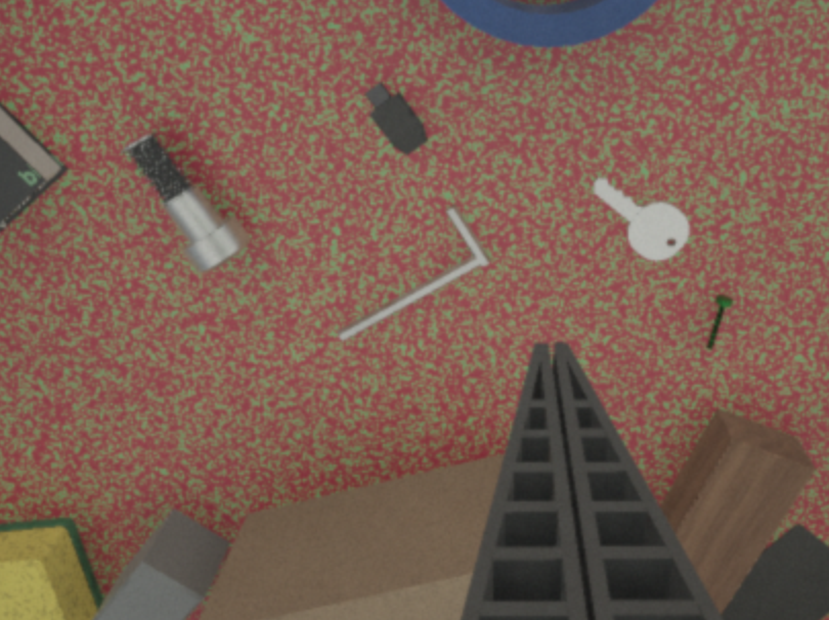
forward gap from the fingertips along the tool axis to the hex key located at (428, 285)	0.164 meters
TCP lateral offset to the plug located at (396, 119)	Left 0.050 meters
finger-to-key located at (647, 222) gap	0.178 meters
